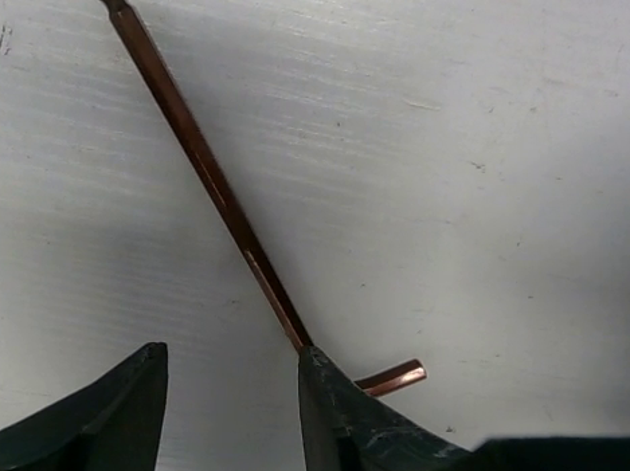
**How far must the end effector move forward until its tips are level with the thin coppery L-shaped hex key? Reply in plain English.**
About 44 mm along the axis.

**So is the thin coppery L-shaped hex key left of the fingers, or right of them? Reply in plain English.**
Left, as far as I can tell.

